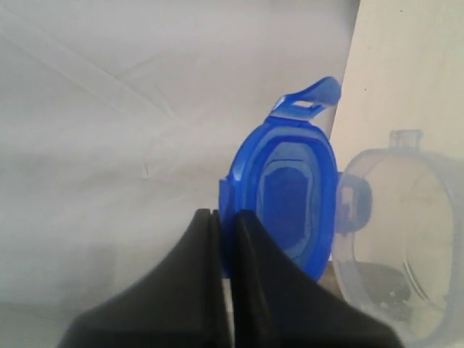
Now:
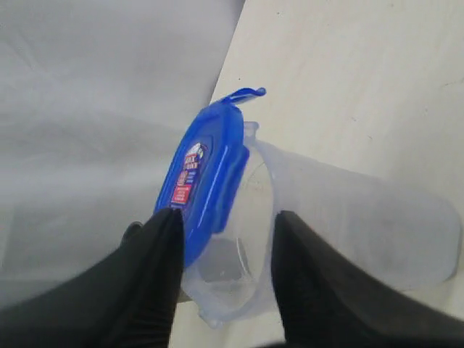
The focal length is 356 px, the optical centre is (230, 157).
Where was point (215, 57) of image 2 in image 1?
[334, 73]
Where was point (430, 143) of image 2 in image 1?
out of view
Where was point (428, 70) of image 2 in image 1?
out of view
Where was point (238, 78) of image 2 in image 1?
[364, 89]
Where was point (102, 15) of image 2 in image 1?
[222, 58]
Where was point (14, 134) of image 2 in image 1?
[162, 178]
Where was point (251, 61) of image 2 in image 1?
[377, 68]
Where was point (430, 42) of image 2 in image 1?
out of view
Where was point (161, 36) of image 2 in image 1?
[277, 65]
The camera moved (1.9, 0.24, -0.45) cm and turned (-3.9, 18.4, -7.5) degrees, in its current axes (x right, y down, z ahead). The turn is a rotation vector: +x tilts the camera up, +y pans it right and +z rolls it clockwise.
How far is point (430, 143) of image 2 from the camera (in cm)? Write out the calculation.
Same point in image 1: out of view, so can't triangulate
Estimated depth ≈ 25.3 cm
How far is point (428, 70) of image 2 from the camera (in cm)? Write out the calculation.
Same point in image 1: out of view, so can't triangulate
Estimated depth ≈ 26.2 cm
